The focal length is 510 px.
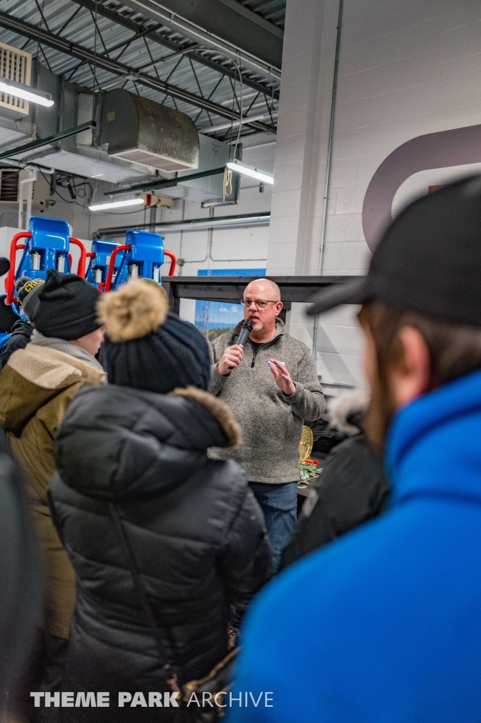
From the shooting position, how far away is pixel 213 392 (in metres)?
2.47

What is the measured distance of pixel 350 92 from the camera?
13.7 ft

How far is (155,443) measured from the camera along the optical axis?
1.03 m

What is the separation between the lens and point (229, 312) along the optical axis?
10.2 m

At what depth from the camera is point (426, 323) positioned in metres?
0.48

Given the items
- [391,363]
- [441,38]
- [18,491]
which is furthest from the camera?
[441,38]

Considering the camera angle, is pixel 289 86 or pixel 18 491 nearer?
pixel 18 491

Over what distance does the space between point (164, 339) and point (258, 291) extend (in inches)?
60.7

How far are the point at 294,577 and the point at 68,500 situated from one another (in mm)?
863

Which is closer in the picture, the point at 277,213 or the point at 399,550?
the point at 399,550

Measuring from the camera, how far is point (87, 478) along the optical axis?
104cm

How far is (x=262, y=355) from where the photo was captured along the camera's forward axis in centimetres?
252

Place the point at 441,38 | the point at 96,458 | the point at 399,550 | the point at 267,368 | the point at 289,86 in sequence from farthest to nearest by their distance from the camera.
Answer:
the point at 289,86, the point at 441,38, the point at 267,368, the point at 96,458, the point at 399,550

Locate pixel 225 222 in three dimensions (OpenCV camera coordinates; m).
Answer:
(-0.29, -2.73, 10.04)

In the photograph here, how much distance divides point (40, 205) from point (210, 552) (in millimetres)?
11872

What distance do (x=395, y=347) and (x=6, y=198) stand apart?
1126 cm

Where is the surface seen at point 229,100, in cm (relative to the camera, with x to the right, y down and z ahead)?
(-19, -428, 835)

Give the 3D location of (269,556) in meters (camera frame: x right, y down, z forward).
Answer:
(0.07, 0.46, 1.20)

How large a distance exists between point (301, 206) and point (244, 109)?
4.99 metres

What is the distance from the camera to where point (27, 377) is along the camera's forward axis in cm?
164

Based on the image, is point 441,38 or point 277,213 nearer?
point 441,38

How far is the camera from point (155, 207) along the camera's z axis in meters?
11.2

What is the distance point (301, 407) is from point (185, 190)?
6539 mm
